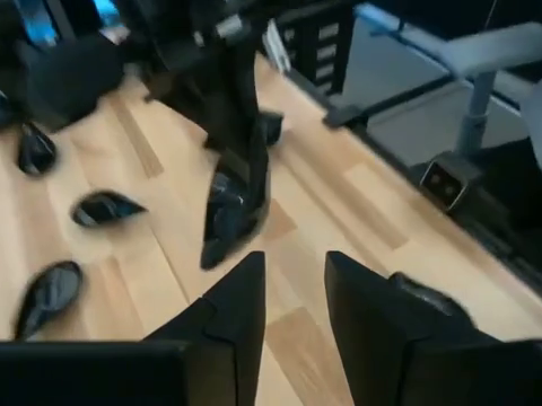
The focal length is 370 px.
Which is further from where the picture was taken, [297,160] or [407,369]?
[297,160]

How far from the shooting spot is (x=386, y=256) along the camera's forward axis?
0.362 m

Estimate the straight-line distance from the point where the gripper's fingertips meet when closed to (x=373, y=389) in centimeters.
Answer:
4.2

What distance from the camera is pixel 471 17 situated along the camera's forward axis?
211.4 cm

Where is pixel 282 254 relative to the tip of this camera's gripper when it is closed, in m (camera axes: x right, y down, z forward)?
(0.003, 0.031, 0.257)

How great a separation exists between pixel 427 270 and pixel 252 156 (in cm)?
22.2

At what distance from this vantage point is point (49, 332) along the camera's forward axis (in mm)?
320

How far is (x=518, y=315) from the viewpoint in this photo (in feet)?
1.057

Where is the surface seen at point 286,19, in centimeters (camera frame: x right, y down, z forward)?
(2.7, -32.5, 64.9)

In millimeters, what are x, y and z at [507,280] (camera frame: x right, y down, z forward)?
(222, 73, 343)

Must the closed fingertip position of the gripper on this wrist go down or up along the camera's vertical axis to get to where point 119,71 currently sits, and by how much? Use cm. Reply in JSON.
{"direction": "up", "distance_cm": 8.3}

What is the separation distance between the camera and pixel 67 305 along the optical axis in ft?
1.076

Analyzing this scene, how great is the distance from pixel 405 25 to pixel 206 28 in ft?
8.993

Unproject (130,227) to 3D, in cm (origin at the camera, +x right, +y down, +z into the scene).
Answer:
(-15.2, 2.6, 39.1)

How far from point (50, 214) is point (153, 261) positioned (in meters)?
0.143

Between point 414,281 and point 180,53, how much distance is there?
0.861 feet

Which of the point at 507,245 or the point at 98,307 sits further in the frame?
the point at 507,245

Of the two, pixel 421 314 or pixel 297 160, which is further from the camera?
pixel 297 160

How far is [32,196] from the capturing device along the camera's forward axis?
422 millimetres

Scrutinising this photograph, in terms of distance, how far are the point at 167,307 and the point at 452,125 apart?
1948 mm

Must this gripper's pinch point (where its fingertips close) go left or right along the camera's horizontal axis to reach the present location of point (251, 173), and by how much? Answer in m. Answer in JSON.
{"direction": "left", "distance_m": 0.021}

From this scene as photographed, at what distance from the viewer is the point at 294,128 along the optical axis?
0.489 metres

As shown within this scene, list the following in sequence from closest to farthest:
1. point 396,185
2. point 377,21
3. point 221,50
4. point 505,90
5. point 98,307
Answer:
point 221,50 → point 98,307 → point 396,185 → point 505,90 → point 377,21

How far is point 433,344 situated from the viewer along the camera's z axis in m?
0.057

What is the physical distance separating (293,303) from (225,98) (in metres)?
0.198

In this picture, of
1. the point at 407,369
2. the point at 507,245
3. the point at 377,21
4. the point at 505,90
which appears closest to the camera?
the point at 407,369

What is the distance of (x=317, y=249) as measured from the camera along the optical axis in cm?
37.0
